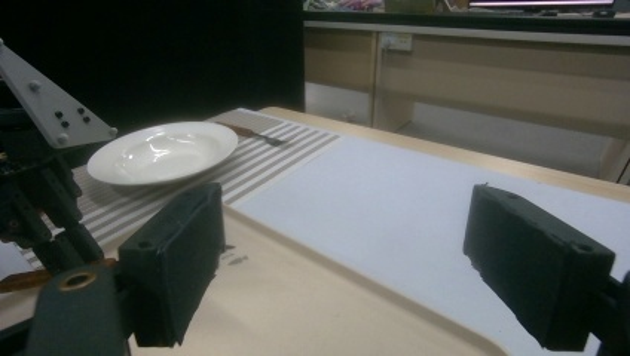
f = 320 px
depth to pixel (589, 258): 6.8 centimetres.
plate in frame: Yep.
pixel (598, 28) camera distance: 97.5 centimetres.
